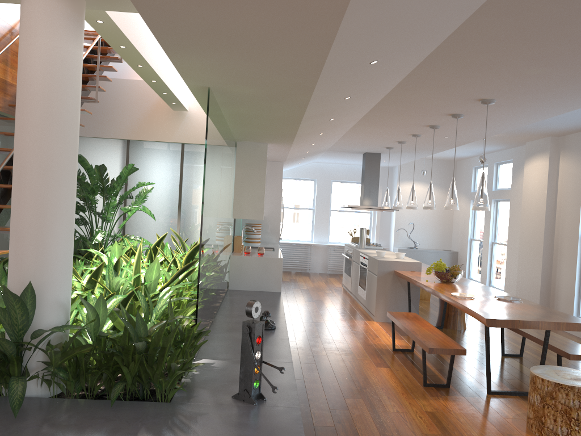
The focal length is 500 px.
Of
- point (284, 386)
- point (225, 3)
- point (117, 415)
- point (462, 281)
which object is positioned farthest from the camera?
point (462, 281)

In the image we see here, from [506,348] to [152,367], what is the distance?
14.6 ft

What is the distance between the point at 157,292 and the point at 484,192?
292 centimetres

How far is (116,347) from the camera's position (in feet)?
9.14

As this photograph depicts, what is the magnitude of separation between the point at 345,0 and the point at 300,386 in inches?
123

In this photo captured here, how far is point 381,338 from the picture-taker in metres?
5.87

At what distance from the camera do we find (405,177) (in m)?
11.1

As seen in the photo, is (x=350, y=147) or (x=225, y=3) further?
(x=350, y=147)

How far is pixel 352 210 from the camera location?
11738mm

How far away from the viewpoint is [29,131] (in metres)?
2.69

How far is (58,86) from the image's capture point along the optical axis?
272cm

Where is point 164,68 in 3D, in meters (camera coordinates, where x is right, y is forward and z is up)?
(-1.32, 5.27, 1.56)

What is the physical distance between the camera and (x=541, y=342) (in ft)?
15.1

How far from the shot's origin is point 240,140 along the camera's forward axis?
20.7 ft

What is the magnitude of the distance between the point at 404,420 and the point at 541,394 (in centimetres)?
94

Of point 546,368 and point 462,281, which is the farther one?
point 462,281

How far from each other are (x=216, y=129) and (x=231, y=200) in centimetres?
215

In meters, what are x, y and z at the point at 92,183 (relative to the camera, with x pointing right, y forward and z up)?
(-2.29, 5.84, 0.40)

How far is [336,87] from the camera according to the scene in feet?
11.6

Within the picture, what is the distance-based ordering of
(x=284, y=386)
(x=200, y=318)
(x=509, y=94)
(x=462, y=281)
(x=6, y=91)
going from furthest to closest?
(x=462, y=281) > (x=6, y=91) > (x=509, y=94) > (x=200, y=318) > (x=284, y=386)

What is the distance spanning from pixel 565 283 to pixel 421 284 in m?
2.64

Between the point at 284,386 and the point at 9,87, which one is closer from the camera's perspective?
the point at 284,386

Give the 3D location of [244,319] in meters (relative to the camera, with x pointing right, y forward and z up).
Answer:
(-0.44, 4.82, -0.97)
